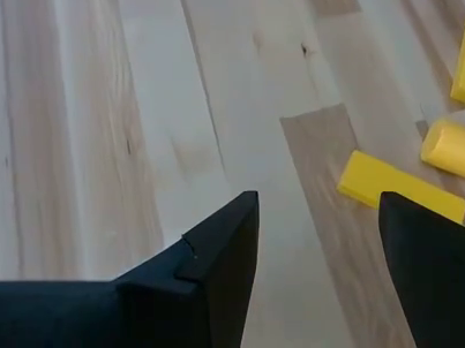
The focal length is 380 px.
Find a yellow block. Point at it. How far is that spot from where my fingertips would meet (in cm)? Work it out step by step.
Where the fingertips would meet: pixel (322, 209), depth ≈ 11.0 cm
Yellow block: pixel (369, 179), depth ≈ 22.4 cm
Forward = object depth − fingertip depth = 22.4 − 11.0 = 11.4 cm
Right of the fingertips ≈ 3.9 cm
Down from the fingertips ≈ 0.2 cm
Straight-line distance = √(forward² + right² + down²) = √(11.4² + 3.9² + 0.2²) = 12.1 cm
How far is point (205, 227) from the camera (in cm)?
7.9
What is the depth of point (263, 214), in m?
0.225
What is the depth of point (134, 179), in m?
0.226
